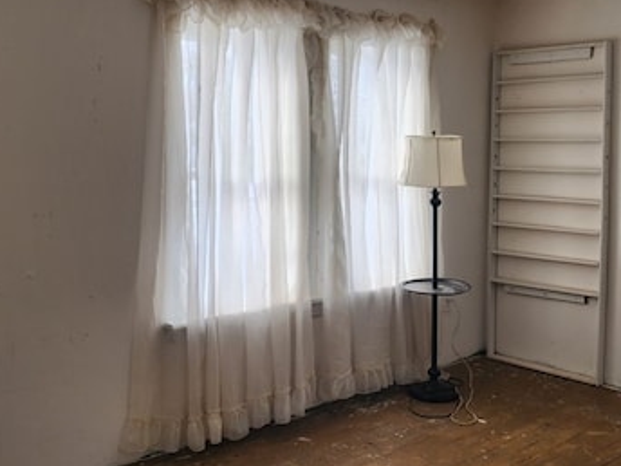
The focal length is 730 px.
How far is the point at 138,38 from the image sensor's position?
313cm

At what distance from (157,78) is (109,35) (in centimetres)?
26

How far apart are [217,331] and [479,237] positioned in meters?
2.14

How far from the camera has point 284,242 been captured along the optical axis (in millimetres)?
3595

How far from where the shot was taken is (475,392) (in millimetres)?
4166

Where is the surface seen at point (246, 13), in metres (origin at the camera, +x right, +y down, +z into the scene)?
(-0.29, -1.01, 3.35)

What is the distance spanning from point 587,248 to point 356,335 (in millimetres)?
1505

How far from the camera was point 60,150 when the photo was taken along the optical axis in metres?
2.95

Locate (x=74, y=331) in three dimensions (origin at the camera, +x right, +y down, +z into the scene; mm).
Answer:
(-975, 407, 3060)

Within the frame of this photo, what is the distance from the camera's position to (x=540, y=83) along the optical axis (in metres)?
4.44

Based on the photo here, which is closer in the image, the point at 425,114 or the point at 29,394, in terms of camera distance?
the point at 29,394

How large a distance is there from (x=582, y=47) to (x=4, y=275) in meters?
3.32

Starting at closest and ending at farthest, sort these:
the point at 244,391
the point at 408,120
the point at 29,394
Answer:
the point at 29,394
the point at 244,391
the point at 408,120

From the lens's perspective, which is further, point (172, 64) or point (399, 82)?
point (399, 82)

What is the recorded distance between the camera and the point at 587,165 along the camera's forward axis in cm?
426

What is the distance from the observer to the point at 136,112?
3.15 m

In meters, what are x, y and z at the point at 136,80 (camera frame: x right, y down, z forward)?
(-0.75, -0.65, 3.14)

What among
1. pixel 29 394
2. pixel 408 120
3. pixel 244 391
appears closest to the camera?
pixel 29 394

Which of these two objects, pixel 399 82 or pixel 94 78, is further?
pixel 399 82

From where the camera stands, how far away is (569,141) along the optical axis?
14.1 ft

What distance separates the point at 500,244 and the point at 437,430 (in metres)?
1.57

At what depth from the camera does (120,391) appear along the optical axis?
3.22m

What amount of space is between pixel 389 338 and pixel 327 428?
76 centimetres
